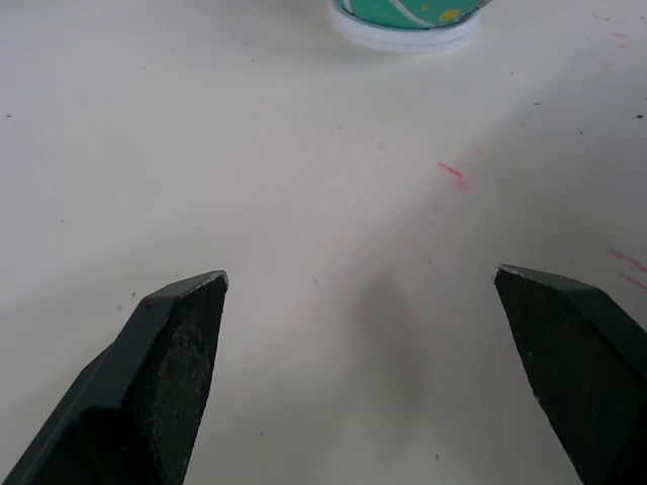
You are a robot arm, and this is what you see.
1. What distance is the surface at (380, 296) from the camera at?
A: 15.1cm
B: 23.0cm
A
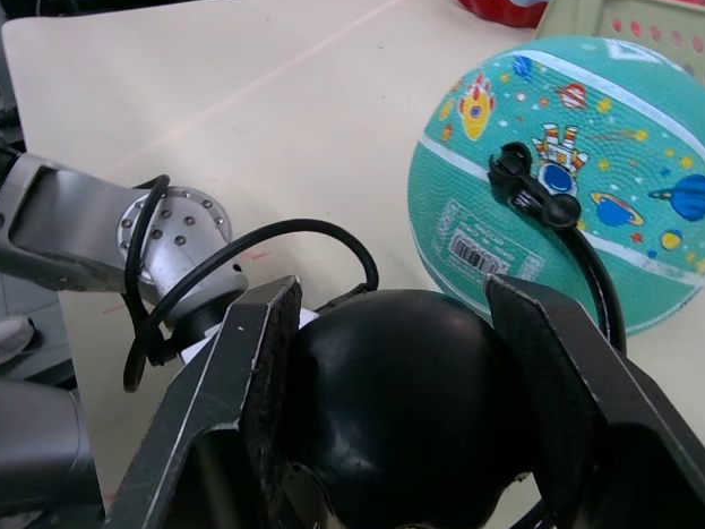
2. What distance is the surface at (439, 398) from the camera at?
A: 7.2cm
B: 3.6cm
A
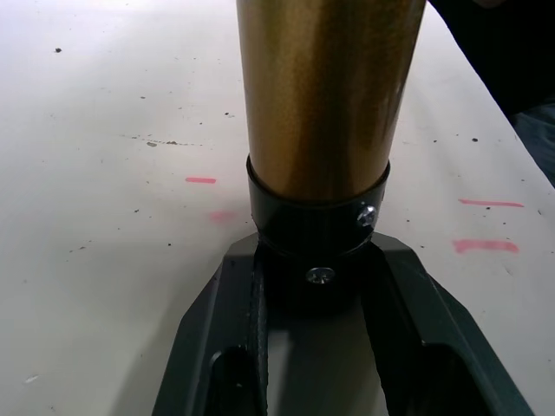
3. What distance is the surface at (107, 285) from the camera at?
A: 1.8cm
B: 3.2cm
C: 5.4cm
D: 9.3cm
D
